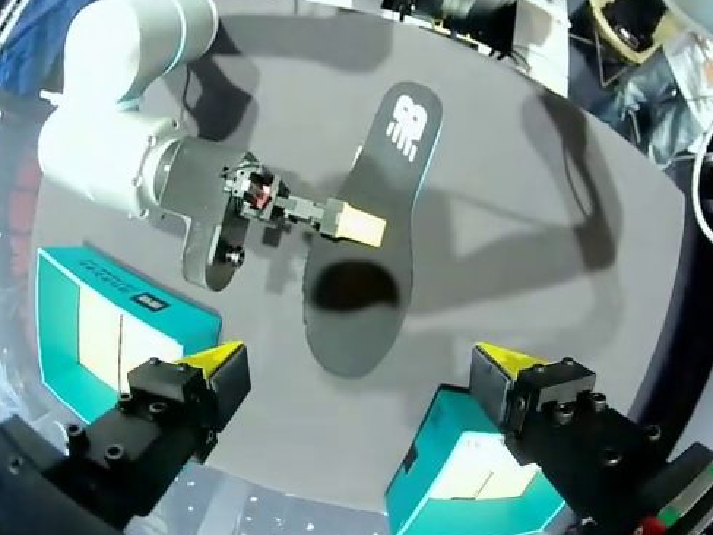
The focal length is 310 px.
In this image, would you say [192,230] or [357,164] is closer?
[192,230]

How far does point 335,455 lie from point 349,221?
497 millimetres

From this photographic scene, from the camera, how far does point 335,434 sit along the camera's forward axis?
516 millimetres

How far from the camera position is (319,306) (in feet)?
0.806

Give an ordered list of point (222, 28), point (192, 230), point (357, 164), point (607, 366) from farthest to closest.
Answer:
point (607, 366)
point (222, 28)
point (357, 164)
point (192, 230)

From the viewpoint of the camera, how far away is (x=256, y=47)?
44.0 cm

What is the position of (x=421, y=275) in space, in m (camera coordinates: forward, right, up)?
(0.490, 0.104, -0.014)

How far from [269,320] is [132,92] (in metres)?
0.389

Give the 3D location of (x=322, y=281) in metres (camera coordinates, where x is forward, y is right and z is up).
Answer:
(0.246, -0.027, -0.011)

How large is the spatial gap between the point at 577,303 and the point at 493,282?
0.700ft

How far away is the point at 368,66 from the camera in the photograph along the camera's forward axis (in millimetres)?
451

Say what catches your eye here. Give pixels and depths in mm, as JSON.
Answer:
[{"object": "thin black insole", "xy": [355, 313], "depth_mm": 246}]

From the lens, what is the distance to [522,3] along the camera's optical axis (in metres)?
0.625

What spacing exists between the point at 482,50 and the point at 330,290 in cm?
84.4

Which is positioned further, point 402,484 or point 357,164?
point 402,484

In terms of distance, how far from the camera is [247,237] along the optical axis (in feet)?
1.571

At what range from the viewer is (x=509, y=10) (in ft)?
2.097

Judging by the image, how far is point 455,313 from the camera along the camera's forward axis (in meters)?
0.498
